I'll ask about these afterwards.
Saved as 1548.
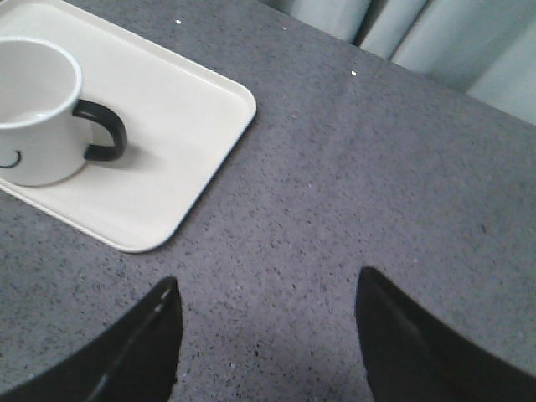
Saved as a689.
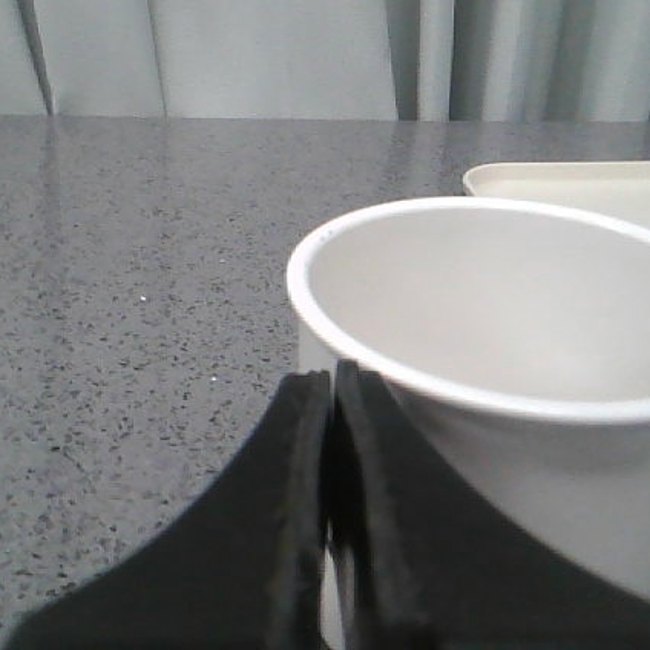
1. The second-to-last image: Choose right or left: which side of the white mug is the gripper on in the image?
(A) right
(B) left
A
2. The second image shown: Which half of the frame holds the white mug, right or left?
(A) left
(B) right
B
